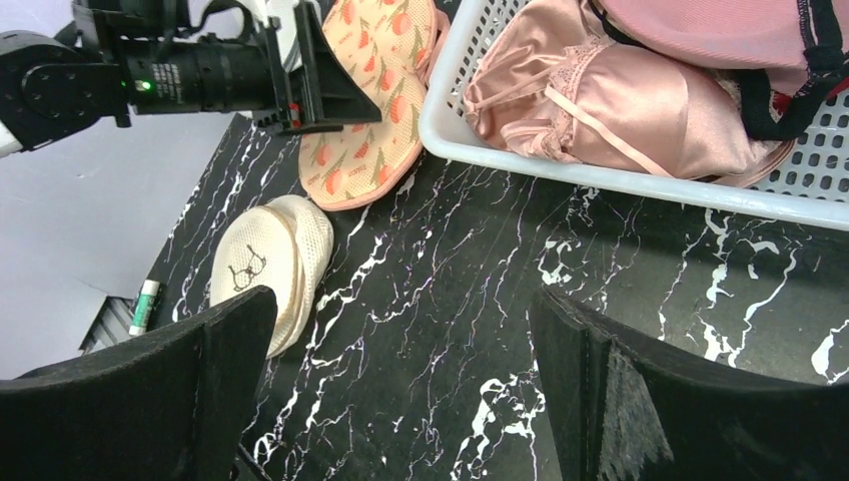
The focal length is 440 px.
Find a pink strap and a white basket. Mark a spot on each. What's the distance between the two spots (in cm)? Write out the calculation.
Pink strap: pixel (553, 94), depth ≈ 28.2 cm
White basket: pixel (812, 175), depth ≈ 30.2 cm
Offset across the image ≈ 19.6 cm
Depth offset = 30.2 - 28.2 = 2.0 cm
Distance = sqrt(offset across the image^2 + depth offset^2) = sqrt(19.6^2 + 2.0^2) = 19.7 cm
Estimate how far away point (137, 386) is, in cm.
7.4
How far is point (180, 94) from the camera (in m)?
0.338
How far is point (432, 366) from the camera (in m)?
0.402
